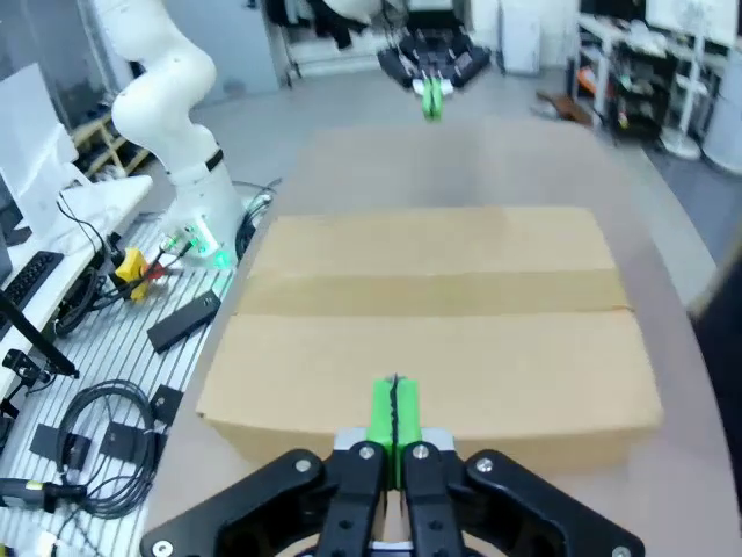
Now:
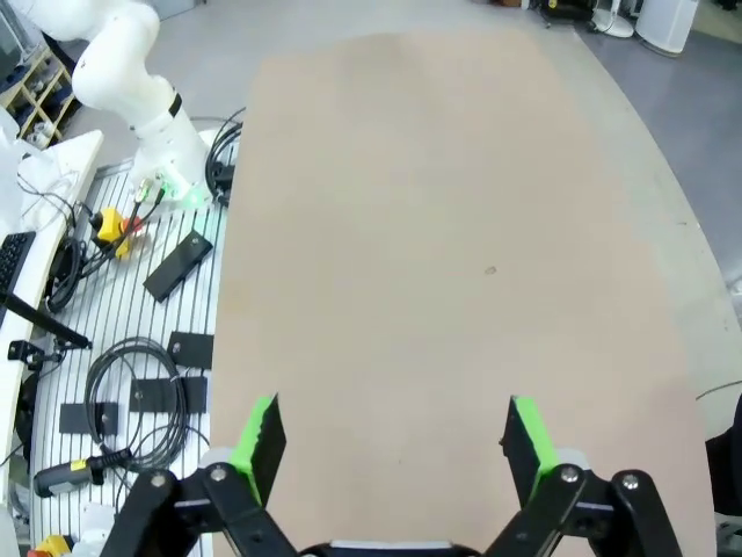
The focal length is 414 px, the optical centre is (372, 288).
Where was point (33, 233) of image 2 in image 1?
[61, 256]
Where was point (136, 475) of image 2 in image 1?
[86, 515]
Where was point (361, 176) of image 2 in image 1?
[381, 256]
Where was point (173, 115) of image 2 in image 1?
[209, 169]
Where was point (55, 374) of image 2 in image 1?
[42, 394]
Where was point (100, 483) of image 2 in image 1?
[51, 511]
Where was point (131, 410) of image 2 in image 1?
[101, 450]
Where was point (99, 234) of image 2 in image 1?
[116, 271]
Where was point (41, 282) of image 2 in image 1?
[53, 303]
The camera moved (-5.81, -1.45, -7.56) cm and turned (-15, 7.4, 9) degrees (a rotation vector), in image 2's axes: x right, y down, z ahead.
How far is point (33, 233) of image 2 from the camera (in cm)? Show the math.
Same point in image 1: (61, 256)
Lens distortion: too large to triangulate
Depth: about 75.4 cm
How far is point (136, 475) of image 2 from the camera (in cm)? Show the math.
Same point in image 1: (86, 515)
Lens distortion: too large to triangulate
Depth: about 55.6 cm
